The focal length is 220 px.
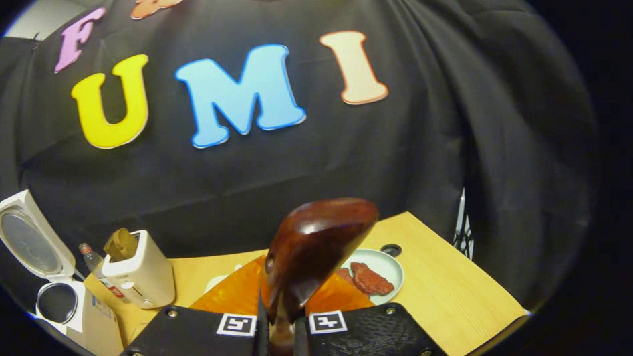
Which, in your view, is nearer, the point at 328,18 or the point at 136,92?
the point at 136,92

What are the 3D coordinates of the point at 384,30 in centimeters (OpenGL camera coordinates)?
(30.1, 62.9, -61.6)

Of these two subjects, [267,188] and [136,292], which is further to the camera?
[267,188]

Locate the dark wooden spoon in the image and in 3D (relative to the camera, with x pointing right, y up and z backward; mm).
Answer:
[311,252], at (-1, -26, -64)

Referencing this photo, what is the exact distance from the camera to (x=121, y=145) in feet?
1.50

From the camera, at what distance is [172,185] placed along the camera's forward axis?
546 mm

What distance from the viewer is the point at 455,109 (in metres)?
0.65

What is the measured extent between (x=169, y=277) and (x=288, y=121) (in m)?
0.60

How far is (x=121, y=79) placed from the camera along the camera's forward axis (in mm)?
394

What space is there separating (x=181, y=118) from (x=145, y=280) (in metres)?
0.50

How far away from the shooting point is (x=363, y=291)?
372mm

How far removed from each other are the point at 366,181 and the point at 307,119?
0.29 meters

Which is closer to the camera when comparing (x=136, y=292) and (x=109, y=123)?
(x=136, y=292)

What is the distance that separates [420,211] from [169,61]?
3.418 ft

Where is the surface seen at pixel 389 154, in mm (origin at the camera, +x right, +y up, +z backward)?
(248, 86, -695)

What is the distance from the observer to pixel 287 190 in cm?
64.8

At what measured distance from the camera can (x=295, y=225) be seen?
2.56 inches

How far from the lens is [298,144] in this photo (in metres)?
0.63
